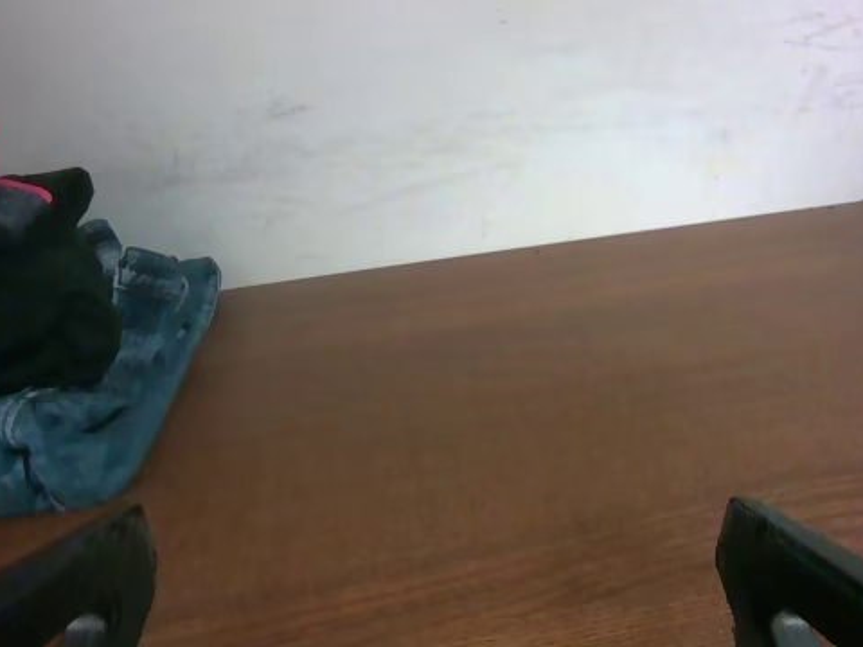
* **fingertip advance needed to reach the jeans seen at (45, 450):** 20cm
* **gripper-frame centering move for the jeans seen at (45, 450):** left 23cm / down 14cm
